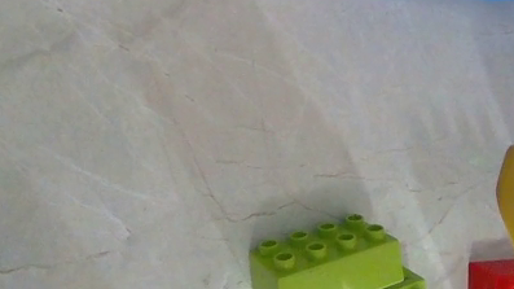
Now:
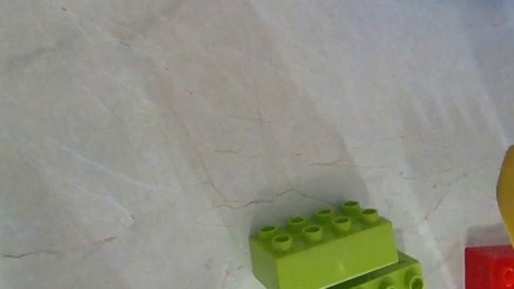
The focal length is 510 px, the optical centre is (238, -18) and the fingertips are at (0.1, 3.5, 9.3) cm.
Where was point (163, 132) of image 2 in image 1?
[162, 141]
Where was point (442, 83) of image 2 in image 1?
[451, 93]
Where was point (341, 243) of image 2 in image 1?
[346, 261]
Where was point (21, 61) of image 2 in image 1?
[13, 65]
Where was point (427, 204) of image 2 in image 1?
[432, 217]
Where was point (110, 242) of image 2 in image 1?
[104, 257]
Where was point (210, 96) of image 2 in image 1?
[212, 104]
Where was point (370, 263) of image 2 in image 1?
[376, 282]
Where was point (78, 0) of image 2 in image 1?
[75, 1]
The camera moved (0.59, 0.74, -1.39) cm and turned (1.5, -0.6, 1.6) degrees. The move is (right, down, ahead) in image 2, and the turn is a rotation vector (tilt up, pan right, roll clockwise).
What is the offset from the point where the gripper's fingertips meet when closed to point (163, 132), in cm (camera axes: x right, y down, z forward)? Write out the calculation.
In image 1: (162, 141)
Lens distortion: small
Without the rotation = (162, 141) rotated by (-1.5, 0.6, -1.6) degrees = (172, 158)
Disparity in y = 158 − 132 = 26 px
Pixels from centre = 158 − (-18) = 176 px
Depth = (focal length × move down − pixels from centre × move ahead) / disparity = (510 × 0.74 − 176 × (-1.39)) / 26 = (377.4 − (-244.64)) / 26 = 622.04 / 26 = 23.9 cm
Right of the camera = (x − centre x) × depth / focal length = (163 − 238) × 23.9 / 510 = -3.5 cm
Down from the camera = (y − centre y) × depth / focal length = (132 − (-18)) × 23.9 / 510 = 7.0 cm
Offset = (right, down, depth) − fingertips = (-3.5, 7.0, 23.9) − (0.1, 3.5, 9.3) = (-3.6, 3.5, 14.6) cm
Would closing now pinch that exact spot? no
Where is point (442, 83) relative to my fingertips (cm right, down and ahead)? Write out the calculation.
In image 1: (451, 93)
Lens distortion: small
Without the rotation = (451, 93) rotated by (-1.5, 0.6, -1.6) degrees = (462, 101)
Disparity in x = 462 − 442 = 20 px
Pixels from centre = 462 − 238 = 224 px
Depth = (focal length × move right − pixels from centre × move ahead) / disparity = (510 × 0.59 − 224 × (-1.39)) / 20 = (300.9 − (-311.36)) / 20 = 612.26 / 20 = 30.6 cm
Right of the camera = (x − centre x) × depth / focal length = (442 − 238) × 30.6 / 510 = 12.2 cm
Down from the camera = (y − centre y) × depth / focal length = (83 − (-18)) × 30.6 / 510 = 6.1 cm
Offset = (right, down, depth) − fingertips = (12.2, 6.1, 30.6) − (0.1, 3.5, 9.3) = (12.1, 2.6, 21.3) cm
Would closing now pinch that exact spot? no
